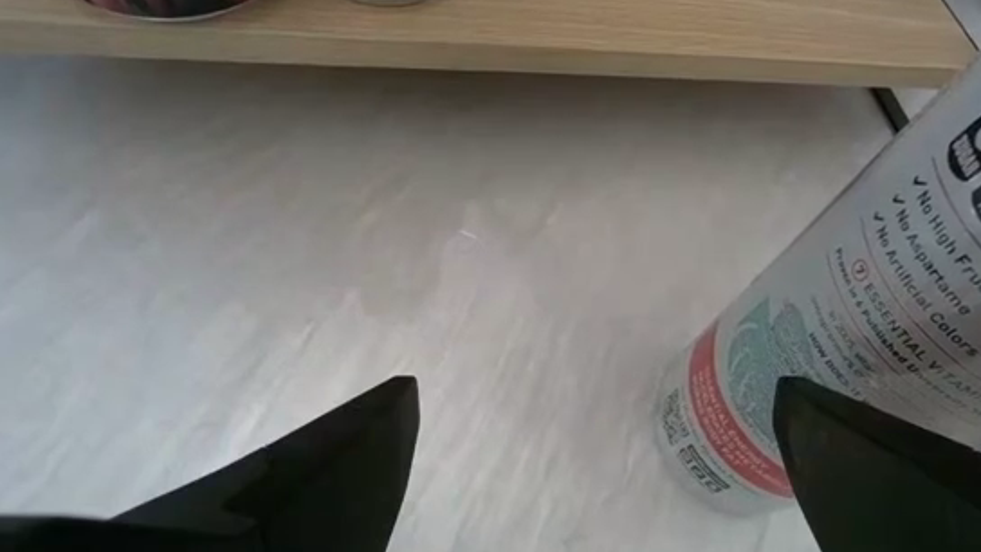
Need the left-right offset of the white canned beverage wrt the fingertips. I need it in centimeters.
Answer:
5.2 to the right
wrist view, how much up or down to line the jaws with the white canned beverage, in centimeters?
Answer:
2.3 up
